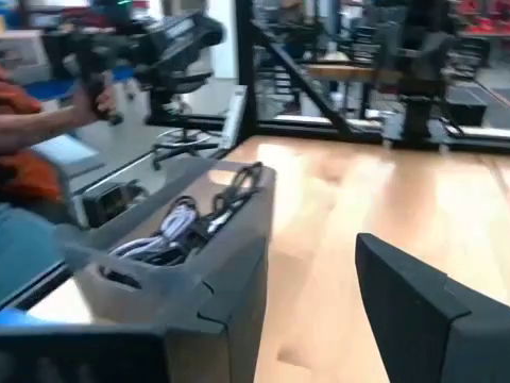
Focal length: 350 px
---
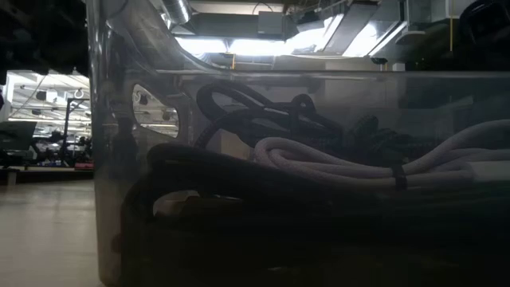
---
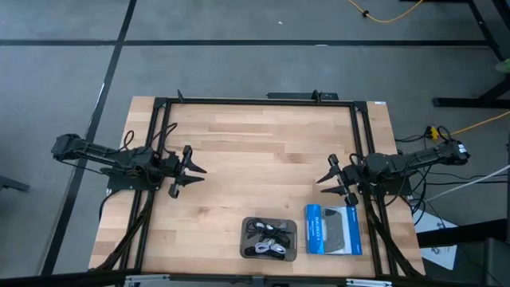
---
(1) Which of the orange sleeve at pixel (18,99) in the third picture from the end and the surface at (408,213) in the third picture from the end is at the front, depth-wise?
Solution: surface at (408,213) in the third picture from the end
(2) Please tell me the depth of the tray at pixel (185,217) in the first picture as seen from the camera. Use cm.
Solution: 38.5
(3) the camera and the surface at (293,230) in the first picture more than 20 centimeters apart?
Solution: yep
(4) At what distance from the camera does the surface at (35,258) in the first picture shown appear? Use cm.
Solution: 66.3
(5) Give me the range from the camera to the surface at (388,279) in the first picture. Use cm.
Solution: 8.1
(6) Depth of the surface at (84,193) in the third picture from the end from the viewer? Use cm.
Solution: 41.6
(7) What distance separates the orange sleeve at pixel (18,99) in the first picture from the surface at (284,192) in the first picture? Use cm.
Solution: 85.0
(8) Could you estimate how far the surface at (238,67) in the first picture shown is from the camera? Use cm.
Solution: 76.4
